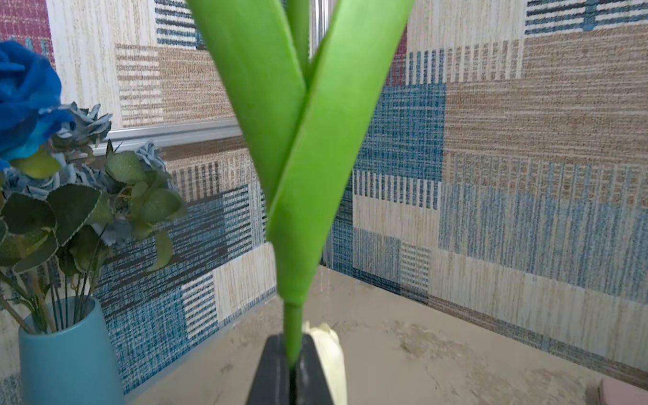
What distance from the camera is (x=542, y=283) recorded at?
66.2 cm

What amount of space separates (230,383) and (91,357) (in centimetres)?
25.6

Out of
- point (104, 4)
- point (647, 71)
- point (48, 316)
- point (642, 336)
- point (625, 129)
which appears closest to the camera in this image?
point (48, 316)

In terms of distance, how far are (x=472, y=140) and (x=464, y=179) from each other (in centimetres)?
7.7

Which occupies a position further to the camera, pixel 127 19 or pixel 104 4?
pixel 127 19

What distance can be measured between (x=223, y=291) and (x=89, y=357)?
35.3cm

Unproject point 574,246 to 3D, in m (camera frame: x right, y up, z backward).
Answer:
(0.426, -0.066, -0.616)

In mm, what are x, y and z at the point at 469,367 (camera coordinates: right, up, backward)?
(234, -250, -590)

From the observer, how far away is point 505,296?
2.319 feet

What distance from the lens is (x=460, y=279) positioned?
753mm

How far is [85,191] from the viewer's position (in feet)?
0.578

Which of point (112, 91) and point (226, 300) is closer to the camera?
point (112, 91)

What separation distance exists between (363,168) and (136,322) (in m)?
0.569

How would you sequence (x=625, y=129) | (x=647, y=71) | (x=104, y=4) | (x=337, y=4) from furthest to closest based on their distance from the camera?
(x=625, y=129), (x=647, y=71), (x=104, y=4), (x=337, y=4)

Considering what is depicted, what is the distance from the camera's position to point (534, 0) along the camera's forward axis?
53.8cm

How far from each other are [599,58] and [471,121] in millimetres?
193

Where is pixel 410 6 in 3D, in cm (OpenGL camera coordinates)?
(1.7, 3.7, -6.3)

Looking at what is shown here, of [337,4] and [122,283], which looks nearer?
[337,4]

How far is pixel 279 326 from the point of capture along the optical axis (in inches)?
26.21

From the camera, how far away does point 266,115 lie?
0.061 m

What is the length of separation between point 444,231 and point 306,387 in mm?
714

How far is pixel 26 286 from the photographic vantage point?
320 mm

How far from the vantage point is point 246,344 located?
2.028 ft
